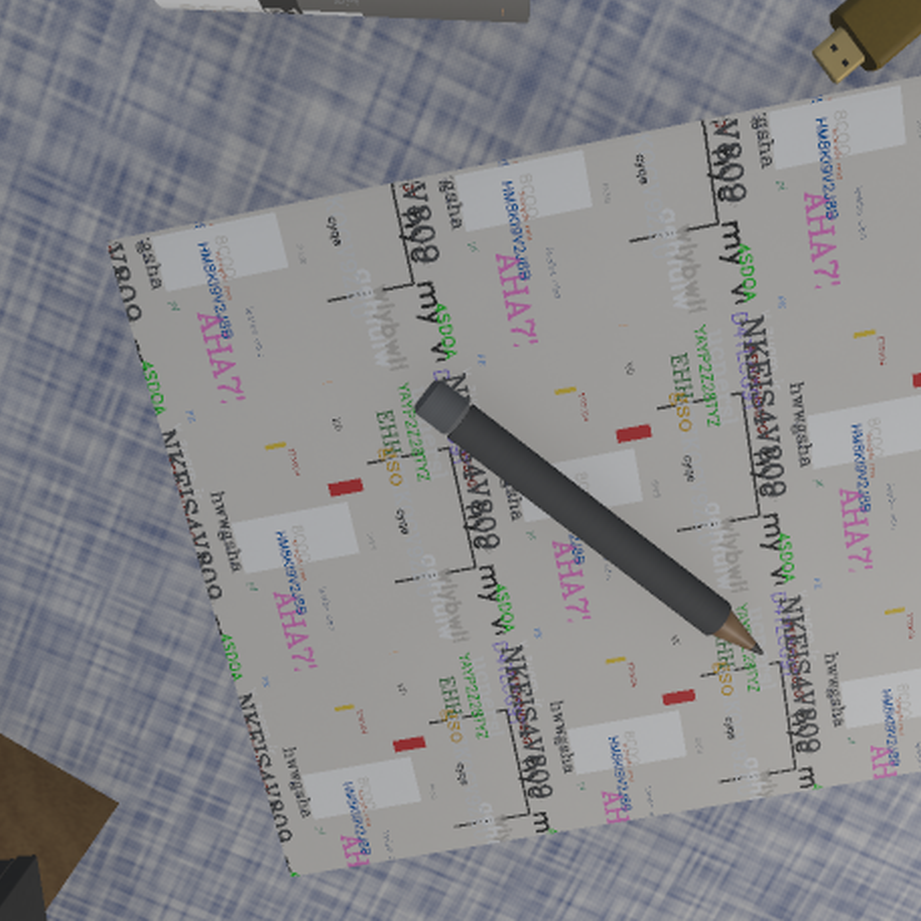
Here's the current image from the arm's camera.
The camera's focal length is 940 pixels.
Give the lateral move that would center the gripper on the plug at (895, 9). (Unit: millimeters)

right: 74 mm

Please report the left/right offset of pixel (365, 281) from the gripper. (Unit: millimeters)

left: 28 mm

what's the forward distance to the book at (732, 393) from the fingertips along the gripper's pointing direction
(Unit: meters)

approx. 0.100 m

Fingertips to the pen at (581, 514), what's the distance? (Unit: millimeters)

approx. 93 mm

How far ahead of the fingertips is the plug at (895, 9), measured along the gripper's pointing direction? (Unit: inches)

approx. 4.3 in

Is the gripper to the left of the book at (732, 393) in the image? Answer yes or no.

yes

